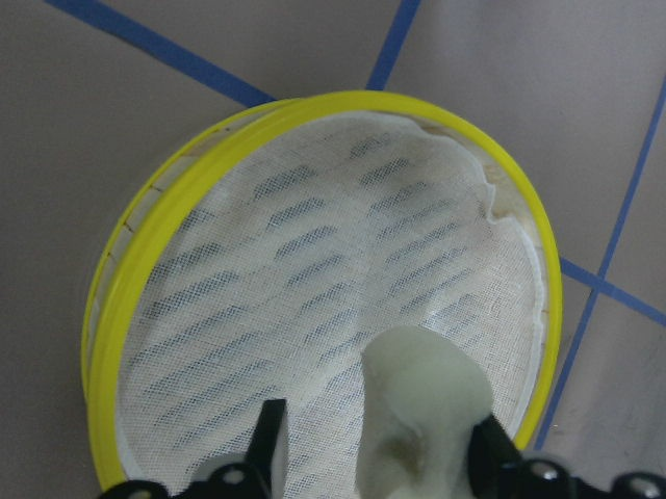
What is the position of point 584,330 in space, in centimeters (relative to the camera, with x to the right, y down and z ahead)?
(19.0, 6.3, 37.1)

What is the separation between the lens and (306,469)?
231 millimetres

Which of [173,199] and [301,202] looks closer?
[173,199]

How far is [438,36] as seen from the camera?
0.868ft

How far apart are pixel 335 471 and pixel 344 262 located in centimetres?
10.5

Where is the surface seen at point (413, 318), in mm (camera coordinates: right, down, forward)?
(40, 37, 251)

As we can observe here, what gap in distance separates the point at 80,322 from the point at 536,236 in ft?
0.703

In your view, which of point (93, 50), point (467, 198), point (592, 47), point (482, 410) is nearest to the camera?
point (482, 410)

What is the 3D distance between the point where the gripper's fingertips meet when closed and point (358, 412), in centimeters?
8.5

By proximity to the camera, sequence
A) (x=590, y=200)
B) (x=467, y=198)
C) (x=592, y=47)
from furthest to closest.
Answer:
(x=590, y=200) → (x=592, y=47) → (x=467, y=198)

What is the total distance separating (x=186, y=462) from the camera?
202 millimetres

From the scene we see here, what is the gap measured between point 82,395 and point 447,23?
26.0cm

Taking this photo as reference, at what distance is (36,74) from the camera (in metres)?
0.180

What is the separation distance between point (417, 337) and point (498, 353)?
0.119 m

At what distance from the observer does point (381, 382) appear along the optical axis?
0.156 m

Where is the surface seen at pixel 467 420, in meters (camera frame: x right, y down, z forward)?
(0.038, 0.051, 0.142)

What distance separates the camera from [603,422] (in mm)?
404

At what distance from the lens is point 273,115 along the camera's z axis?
0.539ft

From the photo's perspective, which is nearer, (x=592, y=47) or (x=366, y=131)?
(x=366, y=131)

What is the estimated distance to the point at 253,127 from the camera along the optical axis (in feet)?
0.529

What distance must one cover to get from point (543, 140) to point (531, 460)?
25.3 centimetres

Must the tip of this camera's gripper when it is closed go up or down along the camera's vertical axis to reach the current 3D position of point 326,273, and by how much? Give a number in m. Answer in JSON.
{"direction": "up", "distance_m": 0.047}

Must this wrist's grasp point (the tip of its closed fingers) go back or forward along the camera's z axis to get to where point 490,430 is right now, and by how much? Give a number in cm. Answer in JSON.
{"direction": "back", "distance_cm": 2.9}

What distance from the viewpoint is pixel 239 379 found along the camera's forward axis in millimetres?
209

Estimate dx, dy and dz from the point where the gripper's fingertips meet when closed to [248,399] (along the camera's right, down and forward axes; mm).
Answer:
(-51, 8, 52)

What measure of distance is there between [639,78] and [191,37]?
1.071 feet

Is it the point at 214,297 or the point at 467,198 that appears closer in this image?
the point at 214,297
